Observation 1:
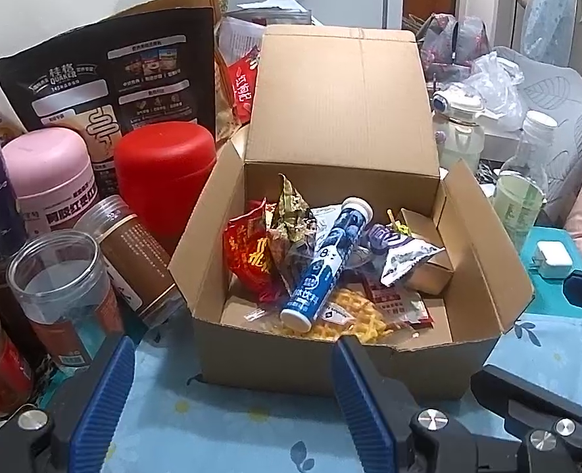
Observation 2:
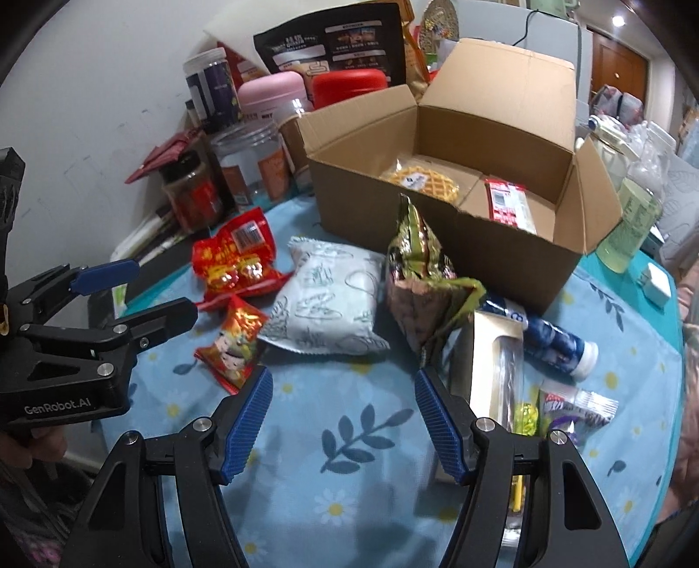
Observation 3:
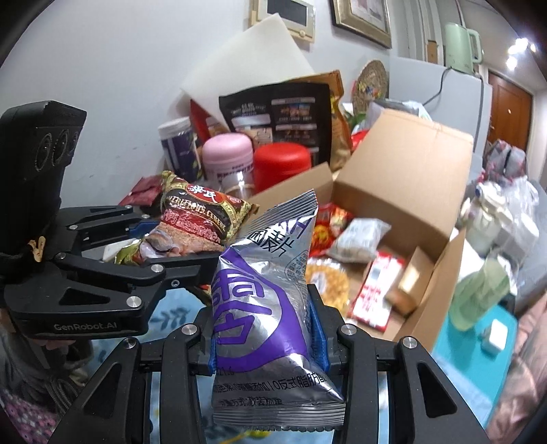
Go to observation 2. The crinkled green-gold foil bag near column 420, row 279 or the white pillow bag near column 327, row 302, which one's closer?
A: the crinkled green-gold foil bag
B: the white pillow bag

A

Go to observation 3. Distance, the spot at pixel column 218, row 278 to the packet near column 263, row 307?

2.6 centimeters

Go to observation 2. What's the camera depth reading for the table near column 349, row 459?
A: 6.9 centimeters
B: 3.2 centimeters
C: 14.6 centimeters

C

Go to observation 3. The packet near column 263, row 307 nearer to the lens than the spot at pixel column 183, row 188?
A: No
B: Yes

B

